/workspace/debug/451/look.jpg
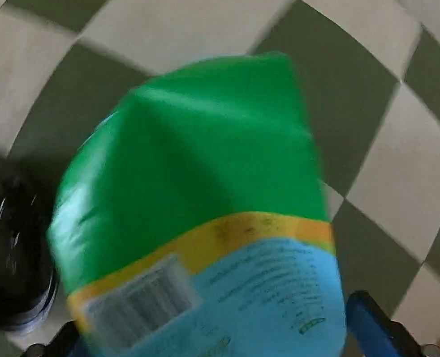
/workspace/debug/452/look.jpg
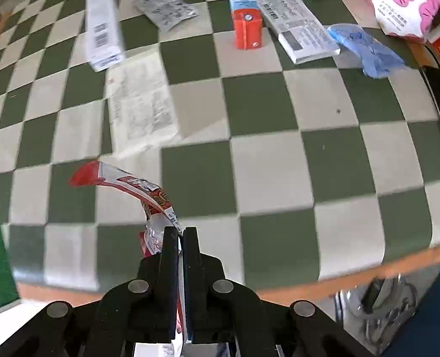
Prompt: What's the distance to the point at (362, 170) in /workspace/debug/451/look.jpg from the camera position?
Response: 13 centimetres

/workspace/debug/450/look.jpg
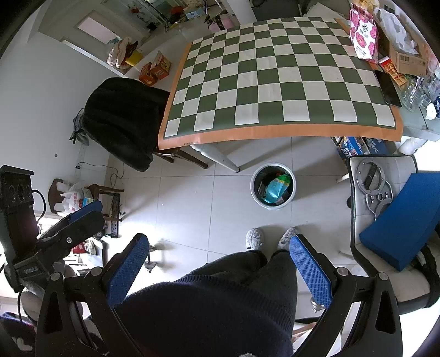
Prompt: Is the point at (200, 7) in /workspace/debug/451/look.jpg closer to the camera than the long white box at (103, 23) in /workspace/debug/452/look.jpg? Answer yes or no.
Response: Yes

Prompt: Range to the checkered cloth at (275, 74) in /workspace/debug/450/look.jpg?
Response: 45 centimetres

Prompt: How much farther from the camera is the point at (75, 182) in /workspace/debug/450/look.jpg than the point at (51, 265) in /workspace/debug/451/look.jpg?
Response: 137 centimetres

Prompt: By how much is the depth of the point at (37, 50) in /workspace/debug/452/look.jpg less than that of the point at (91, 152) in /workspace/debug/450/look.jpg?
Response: 136 centimetres

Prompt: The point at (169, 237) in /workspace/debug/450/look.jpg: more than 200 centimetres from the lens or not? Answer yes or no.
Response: No

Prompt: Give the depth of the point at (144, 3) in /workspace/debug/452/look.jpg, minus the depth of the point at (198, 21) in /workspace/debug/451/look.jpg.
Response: 22 centimetres

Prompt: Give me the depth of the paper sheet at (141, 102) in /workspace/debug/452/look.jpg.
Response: 28 centimetres

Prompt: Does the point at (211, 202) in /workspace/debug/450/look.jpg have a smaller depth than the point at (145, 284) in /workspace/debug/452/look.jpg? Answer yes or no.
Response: No

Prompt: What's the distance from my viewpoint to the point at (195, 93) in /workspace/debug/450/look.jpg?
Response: 58 centimetres

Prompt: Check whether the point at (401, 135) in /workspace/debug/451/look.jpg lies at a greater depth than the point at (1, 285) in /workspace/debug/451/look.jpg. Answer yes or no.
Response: Yes

